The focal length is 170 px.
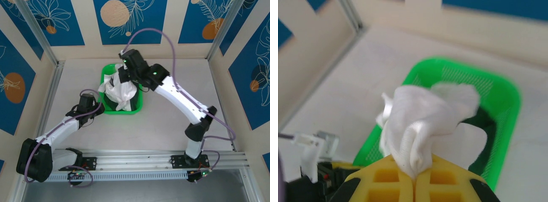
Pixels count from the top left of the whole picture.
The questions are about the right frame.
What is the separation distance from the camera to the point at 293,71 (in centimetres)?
57.3

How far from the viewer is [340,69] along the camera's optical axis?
61.6cm

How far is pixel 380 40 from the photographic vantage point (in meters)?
0.657

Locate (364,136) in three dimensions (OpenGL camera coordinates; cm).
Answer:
(-13.7, -10.4, -47.7)

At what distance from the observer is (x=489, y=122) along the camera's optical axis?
0.422m

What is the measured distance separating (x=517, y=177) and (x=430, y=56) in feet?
1.400

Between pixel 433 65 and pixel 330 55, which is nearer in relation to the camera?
pixel 433 65

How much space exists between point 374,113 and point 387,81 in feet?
0.390

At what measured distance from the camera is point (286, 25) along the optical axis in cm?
51.1

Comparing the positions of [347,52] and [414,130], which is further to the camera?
[347,52]

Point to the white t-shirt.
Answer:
[421,113]

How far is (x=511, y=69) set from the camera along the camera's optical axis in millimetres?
503

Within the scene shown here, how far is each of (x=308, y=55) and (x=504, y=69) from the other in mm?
676

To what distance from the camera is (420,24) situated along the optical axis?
0.580 metres

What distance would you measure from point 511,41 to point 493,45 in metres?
0.051

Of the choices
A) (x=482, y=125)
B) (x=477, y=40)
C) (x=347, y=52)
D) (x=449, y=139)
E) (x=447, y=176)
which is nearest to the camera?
(x=447, y=176)

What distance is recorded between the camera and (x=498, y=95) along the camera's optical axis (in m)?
0.395

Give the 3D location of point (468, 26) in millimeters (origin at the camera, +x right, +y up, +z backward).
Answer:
(169, 226, -498)
